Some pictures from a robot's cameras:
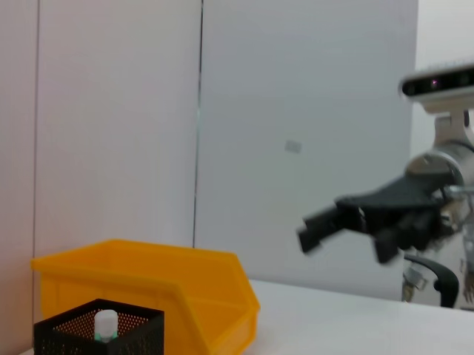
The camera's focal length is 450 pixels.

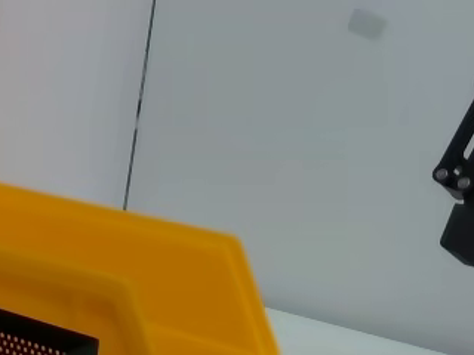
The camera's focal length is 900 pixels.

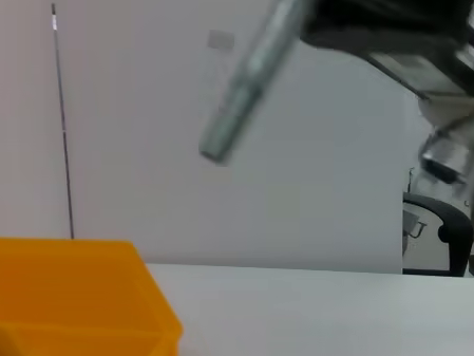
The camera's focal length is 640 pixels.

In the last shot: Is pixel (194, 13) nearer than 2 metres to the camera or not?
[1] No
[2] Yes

[2] Yes

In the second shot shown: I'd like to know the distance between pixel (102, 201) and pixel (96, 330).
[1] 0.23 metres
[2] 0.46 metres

[2] 0.46 metres

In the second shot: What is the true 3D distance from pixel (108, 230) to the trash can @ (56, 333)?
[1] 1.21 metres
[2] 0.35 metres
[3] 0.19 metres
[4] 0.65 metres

[3] 0.19 metres

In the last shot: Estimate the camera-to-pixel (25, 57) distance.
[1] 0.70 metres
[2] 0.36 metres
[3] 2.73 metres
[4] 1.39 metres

[1] 0.70 metres

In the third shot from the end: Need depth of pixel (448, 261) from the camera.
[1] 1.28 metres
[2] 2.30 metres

[2] 2.30 metres

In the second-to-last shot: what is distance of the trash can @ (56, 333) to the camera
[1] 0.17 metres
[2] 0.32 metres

[2] 0.32 metres

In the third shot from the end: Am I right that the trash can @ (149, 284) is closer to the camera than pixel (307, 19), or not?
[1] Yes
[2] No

[1] Yes

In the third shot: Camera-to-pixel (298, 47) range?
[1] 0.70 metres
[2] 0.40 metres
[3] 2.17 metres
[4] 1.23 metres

[1] 0.70 metres

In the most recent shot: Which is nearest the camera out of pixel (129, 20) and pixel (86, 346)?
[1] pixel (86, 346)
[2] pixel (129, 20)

[1] pixel (86, 346)

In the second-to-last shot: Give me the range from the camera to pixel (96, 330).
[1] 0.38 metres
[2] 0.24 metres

[1] 0.38 metres

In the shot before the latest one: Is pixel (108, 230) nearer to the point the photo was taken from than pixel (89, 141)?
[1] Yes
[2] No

[1] Yes

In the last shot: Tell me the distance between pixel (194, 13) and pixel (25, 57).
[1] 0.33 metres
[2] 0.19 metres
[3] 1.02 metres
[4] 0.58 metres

[2] 0.19 metres

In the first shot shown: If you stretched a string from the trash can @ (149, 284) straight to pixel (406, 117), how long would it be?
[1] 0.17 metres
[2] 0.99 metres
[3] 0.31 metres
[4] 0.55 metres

[4] 0.55 metres

